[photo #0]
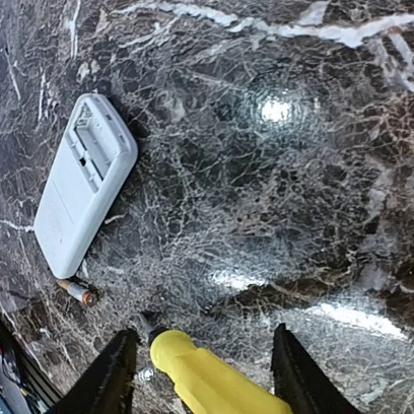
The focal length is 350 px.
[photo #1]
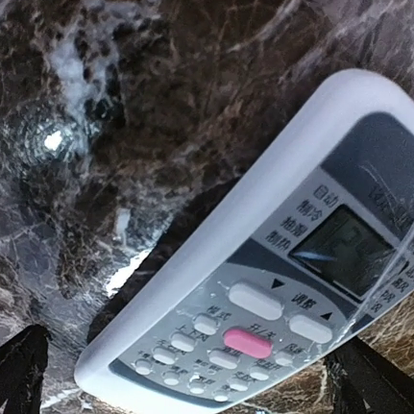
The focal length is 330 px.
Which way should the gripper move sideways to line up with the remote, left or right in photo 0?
Left
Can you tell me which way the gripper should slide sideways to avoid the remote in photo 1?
Left
